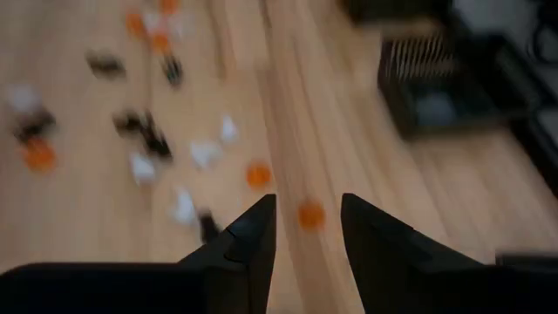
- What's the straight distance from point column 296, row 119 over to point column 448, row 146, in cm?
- 16.4 centimetres
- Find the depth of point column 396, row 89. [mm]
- 281 millimetres
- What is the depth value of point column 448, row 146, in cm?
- 30.0 centimetres
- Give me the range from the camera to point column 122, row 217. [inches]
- 9.3 inches
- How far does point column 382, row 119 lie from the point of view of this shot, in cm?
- 31.0 centimetres
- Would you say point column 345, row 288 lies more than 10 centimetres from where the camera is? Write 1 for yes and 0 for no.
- 1
